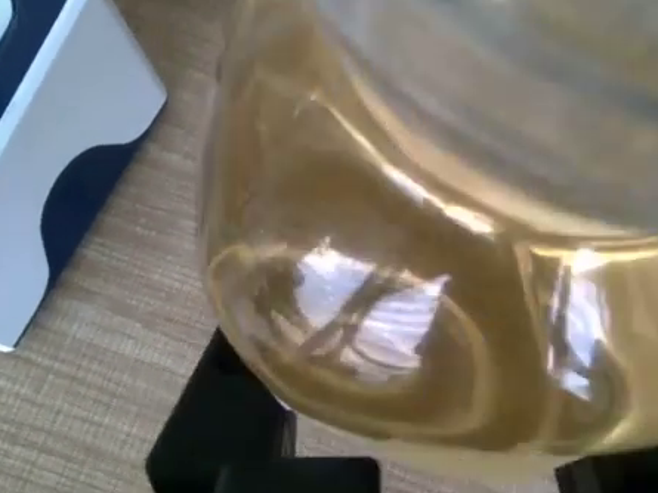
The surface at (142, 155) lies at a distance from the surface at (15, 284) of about 68 mm.
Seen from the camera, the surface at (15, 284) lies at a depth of 145 mm.
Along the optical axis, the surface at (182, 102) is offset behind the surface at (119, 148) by 32 mm.
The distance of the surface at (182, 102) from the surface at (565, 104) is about 157 mm.
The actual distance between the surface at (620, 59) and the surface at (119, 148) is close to 207 mm.
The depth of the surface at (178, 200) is 188 mm.
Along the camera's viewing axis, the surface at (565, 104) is 197 mm out.
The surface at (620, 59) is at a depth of 204 mm.
